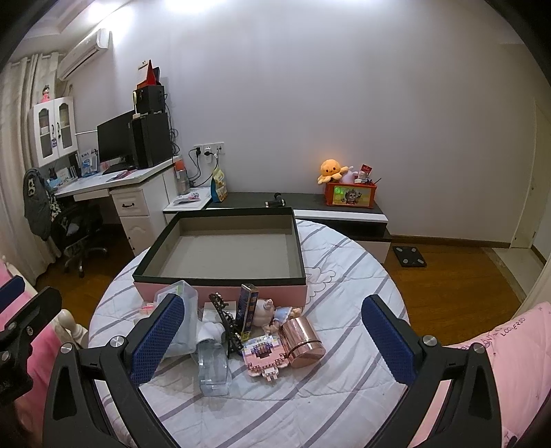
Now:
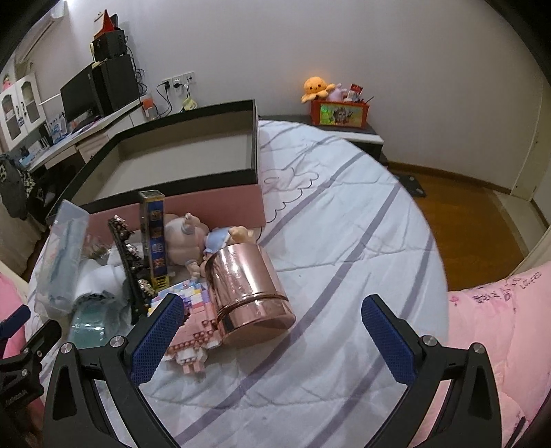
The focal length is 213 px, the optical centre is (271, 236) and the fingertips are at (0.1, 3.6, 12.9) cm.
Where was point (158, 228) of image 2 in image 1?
[252, 306]
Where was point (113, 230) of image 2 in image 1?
[214, 302]
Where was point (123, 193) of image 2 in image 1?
[221, 279]
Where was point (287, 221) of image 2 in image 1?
[317, 303]
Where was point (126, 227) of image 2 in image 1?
[223, 301]
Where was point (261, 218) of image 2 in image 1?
[303, 302]
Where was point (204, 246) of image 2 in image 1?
[273, 316]
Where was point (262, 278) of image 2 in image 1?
[310, 333]
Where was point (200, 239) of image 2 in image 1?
[272, 313]
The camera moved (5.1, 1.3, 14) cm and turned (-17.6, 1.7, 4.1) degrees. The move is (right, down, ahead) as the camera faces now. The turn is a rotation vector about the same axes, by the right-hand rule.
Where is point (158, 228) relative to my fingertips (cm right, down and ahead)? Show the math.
Same point in image 1: (252, 306)
Lens distortion: too large to triangulate
Depth ≈ 13.5 cm
Right of the camera ≈ -8.0 cm
Down from the camera ≈ -0.6 cm
From the fingertips = (right, down, depth) - fingertips = (-8.0, -0.6, 13.5) - (0.1, 3.6, 12.9) = (-8.1, -4.2, 0.6) cm
Between the fingers? no
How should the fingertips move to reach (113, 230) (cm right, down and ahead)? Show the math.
Same point in image 1: (214, 302)
Lens distortion: too large to triangulate
Depth ≈ 14.4 cm
Right of the camera ≈ -13.4 cm
Down from the camera ≈ -0.5 cm
From the fingertips = (right, down, depth) - fingertips = (-13.4, -0.5, 14.4) - (0.1, 3.6, 12.9) = (-13.5, -4.1, 1.5) cm
Between the fingers? no
